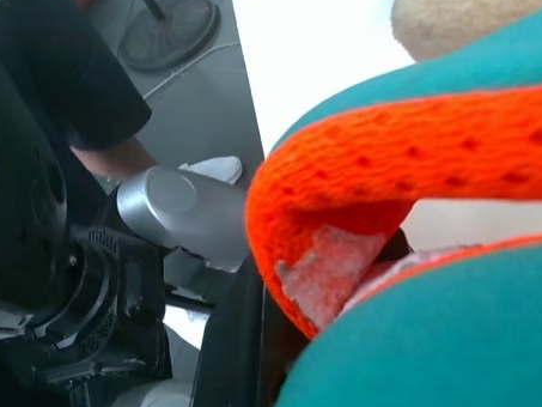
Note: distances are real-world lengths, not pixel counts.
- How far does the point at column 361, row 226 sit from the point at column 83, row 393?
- 36.1 centimeters
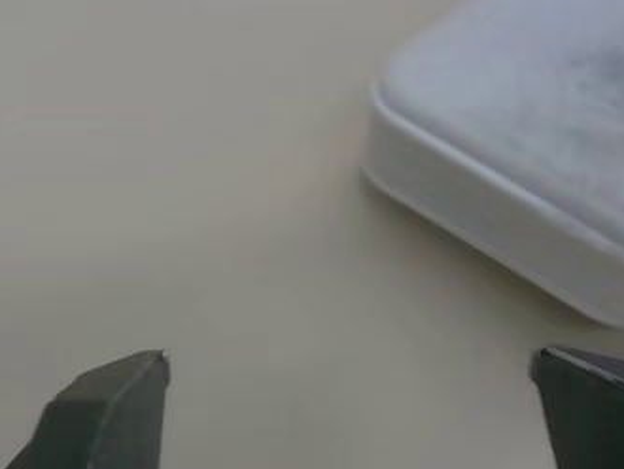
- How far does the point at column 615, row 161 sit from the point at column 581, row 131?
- 0.9 centimeters
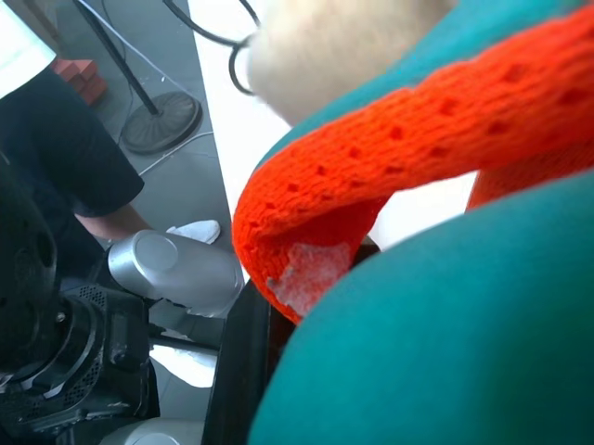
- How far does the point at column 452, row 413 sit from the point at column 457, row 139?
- 3.4 centimeters
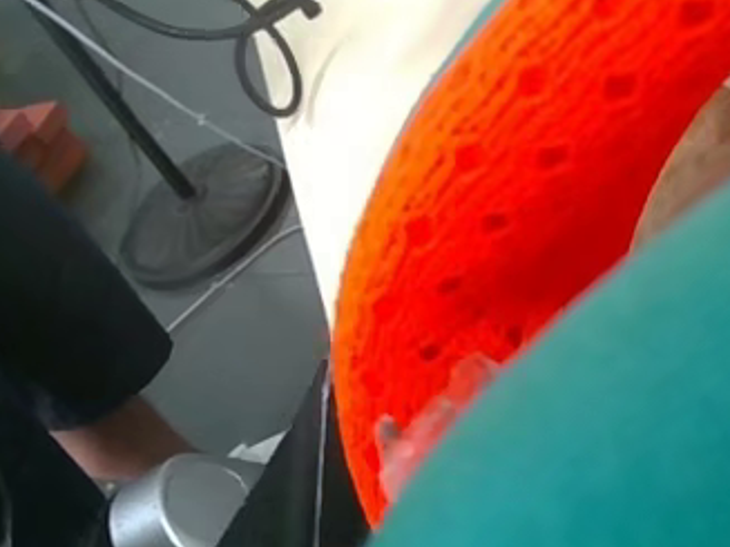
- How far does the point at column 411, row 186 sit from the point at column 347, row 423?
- 1.9 centimeters
